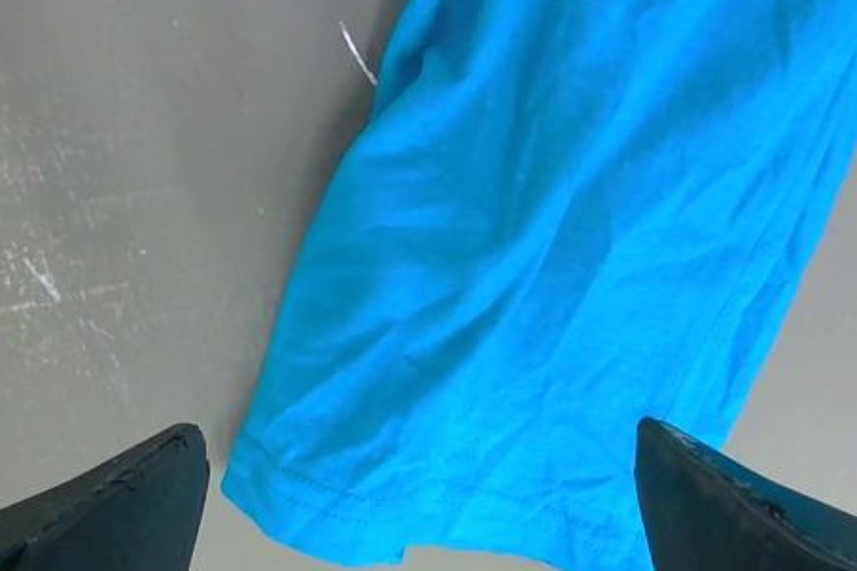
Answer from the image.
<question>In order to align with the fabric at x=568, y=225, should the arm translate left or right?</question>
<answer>right</answer>
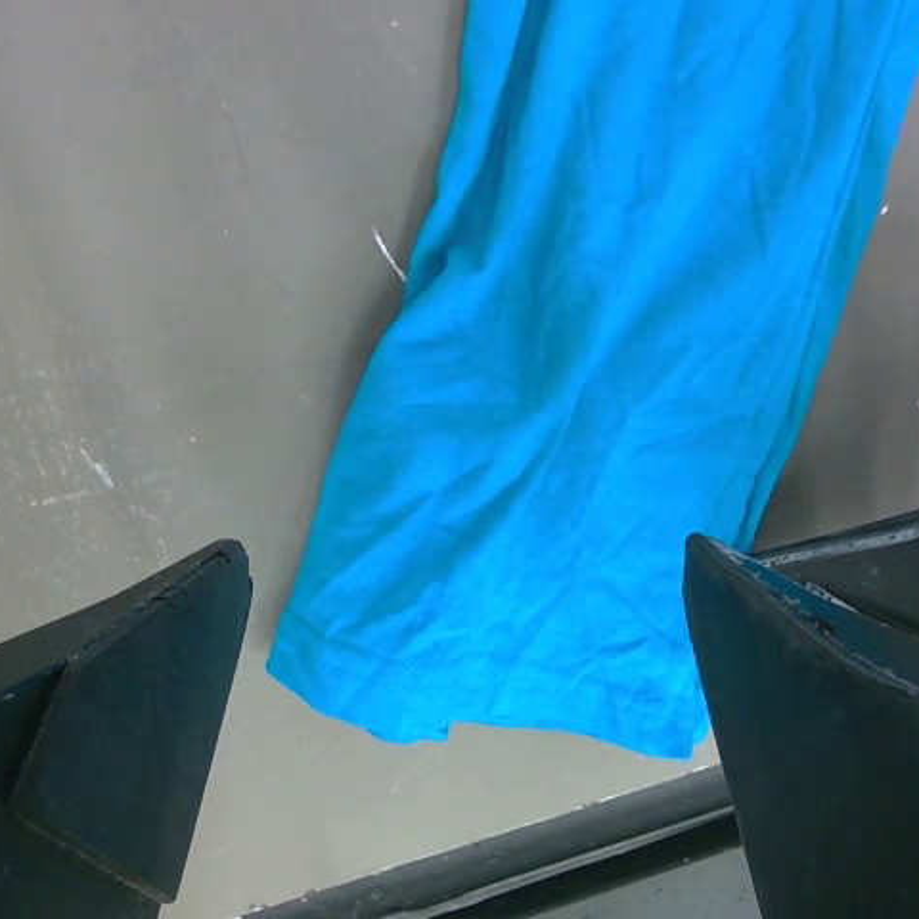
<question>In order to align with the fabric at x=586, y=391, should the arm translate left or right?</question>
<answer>right</answer>
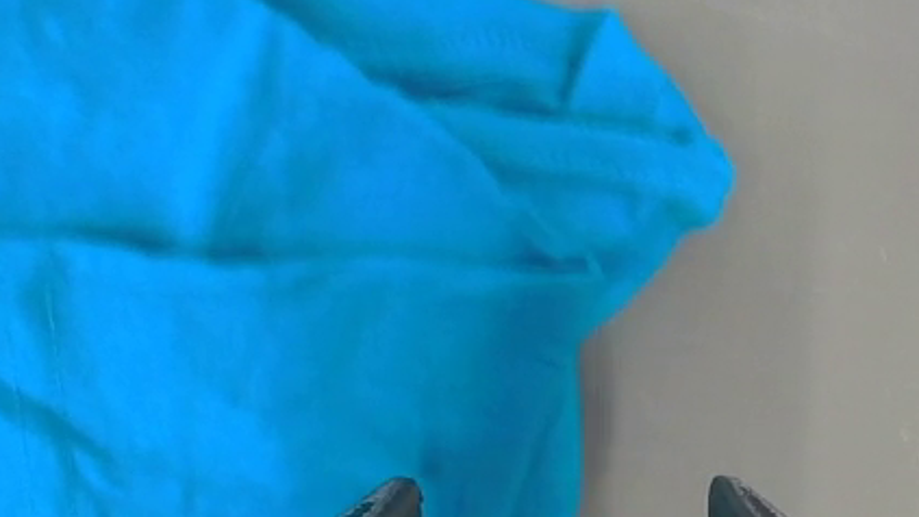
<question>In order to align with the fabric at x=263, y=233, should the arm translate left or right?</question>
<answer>left</answer>
